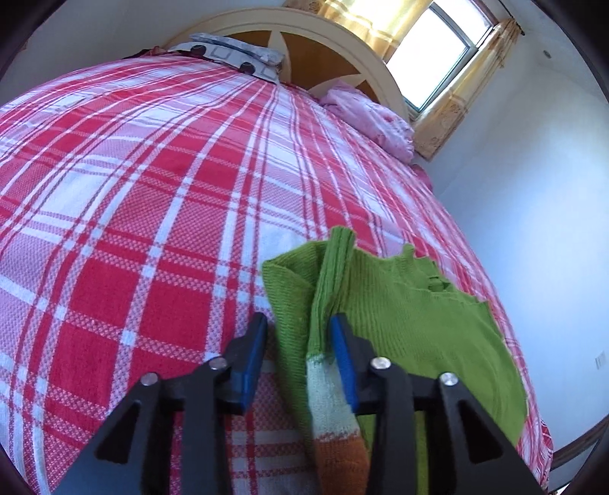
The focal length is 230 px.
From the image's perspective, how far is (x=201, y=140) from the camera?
0.664ft

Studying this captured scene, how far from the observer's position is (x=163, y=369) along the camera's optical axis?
0.080 m

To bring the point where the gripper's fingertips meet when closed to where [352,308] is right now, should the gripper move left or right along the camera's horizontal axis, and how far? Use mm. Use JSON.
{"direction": "right", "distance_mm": 34}

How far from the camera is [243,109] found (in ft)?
1.155

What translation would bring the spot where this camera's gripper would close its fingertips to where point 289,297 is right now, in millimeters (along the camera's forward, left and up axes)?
(-13, 4, 15)

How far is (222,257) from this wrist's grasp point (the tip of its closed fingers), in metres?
0.057

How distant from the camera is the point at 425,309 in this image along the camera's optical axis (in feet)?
0.664

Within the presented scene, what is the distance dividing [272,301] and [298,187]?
0.491ft

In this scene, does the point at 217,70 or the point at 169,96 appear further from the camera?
the point at 217,70

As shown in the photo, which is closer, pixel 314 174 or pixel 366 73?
pixel 314 174

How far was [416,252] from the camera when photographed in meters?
0.301

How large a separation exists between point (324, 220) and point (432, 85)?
1.883 m

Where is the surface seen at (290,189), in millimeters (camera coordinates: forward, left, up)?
(223, 6, 69)

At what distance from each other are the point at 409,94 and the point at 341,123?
1008 mm

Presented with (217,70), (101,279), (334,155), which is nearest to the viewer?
(101,279)

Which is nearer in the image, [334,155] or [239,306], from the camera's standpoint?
[239,306]

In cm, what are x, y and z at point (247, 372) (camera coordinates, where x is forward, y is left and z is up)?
(7.3, 1.8, -3.9)

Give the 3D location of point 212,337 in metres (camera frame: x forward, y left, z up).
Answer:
(0.102, 0.040, -0.038)

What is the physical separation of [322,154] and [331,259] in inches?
12.23

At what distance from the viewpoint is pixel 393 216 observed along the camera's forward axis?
357 millimetres

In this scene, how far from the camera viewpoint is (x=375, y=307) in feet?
0.493

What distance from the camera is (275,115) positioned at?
421 millimetres

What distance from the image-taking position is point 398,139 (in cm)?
102.3

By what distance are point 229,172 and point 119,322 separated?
15.3cm

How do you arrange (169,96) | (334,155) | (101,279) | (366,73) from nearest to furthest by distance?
(101,279)
(169,96)
(334,155)
(366,73)

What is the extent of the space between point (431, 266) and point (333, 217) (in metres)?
0.159

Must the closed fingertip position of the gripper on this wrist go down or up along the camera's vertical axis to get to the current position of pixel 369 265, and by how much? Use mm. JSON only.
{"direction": "up", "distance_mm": 30}
